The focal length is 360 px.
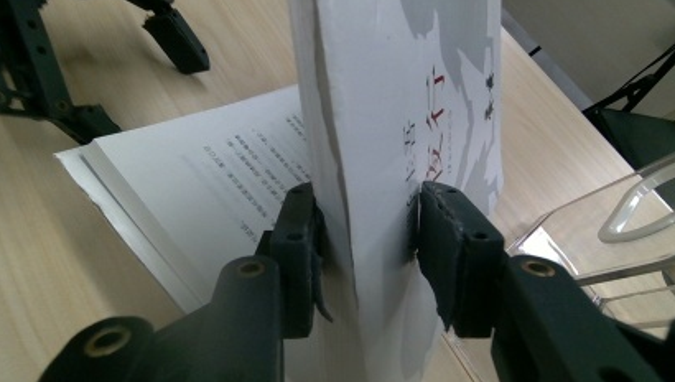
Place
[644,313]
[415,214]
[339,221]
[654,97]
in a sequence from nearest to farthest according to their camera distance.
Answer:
[339,221]
[415,214]
[644,313]
[654,97]

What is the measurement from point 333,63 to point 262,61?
229mm

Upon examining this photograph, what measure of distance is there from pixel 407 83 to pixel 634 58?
1.516 m

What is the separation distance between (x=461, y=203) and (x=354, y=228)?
0.092 ft

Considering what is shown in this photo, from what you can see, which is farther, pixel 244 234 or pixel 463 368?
pixel 463 368

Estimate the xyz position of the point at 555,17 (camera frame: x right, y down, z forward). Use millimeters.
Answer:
(828, -660, 1340)

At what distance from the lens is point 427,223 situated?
0.097 metres

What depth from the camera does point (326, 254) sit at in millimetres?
90

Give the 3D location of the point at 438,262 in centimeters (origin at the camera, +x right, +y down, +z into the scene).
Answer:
(2.5, 1.7, 8.7)

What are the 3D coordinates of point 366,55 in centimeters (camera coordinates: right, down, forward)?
(0.6, -2.9, 7.6)

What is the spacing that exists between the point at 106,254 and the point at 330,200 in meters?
0.153

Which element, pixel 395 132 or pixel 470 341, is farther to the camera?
pixel 470 341

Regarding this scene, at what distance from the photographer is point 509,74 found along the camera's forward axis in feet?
1.309

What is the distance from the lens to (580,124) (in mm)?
406

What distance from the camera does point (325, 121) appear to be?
0.242 ft

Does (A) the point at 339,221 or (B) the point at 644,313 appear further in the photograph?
(B) the point at 644,313

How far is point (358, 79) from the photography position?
0.074m

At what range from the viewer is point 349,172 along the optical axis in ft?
0.253

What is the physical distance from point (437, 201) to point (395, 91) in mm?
29

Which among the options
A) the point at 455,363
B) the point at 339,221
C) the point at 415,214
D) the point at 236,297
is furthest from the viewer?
the point at 455,363

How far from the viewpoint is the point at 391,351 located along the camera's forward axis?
0.108 meters

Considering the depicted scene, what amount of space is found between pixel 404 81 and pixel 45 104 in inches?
6.29

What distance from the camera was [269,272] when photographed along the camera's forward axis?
0.066 metres
